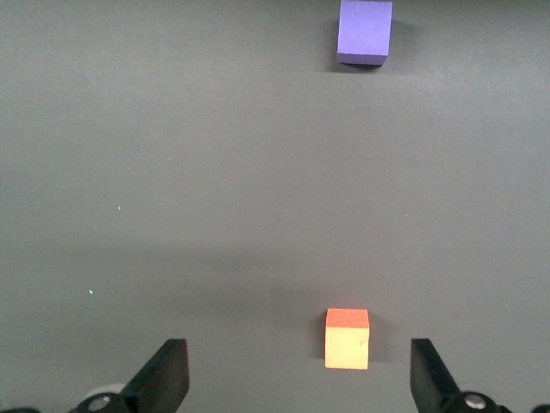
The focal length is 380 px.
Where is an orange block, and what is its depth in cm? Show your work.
Pixel: (346, 339)
Edges: (347, 309), (347, 369)
Span in the image = 369 - 309 = 60 px
Actual span ~ 8.3 cm
Depth = focal length * actual span / span in the image = 380 * 8.3 / 60 = 52.6 cm
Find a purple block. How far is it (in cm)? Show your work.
Pixel: (363, 31)
Edges: (337, 31), (389, 34)
Span in the image = sqrt((389 - 337)**2 + (34 - 31)**2) = 52 px
Actual span ~ 6.2 cm
Depth = focal length * actual span / span in the image = 380 * 6.2 / 52 = 45.3 cm
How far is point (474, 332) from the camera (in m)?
0.566
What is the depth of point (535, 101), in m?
0.499
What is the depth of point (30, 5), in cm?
52.6
